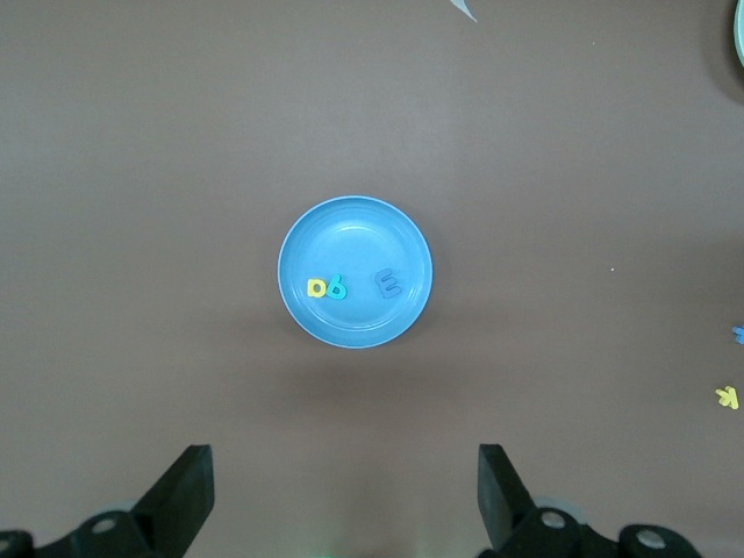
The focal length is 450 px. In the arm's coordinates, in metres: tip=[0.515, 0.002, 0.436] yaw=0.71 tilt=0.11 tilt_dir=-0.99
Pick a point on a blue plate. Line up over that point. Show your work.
Blue plate: pixel (355, 287)
Where the gripper would land: (372, 265)
Gap right in the picture ≈ -0.023 m
Gap up in the picture ≈ -0.028 m
Picture right, in the arm's axes = (cos(yaw), sin(yaw)) = (cos(0.71), sin(0.71)) = (0.758, 0.652)
Picture up, in the arm's axes = (-sin(yaw), cos(yaw)) = (-0.652, 0.758)
Move = gap right × picture right + gap up × picture up = -0.023 × (0.758, 0.652) + (-0.028) × (-0.652, 0.758) = (0.001, -0.036) m
Target = tip + move = (0.515, 0.002) + (0.001, -0.036) = (0.516, -0.034) m
Distance to move = √(0.001² + (-0.036)²) = 0.036 m
Lined up before moving (within 0.02 m)? 0.036 ≥ 0.02, so no
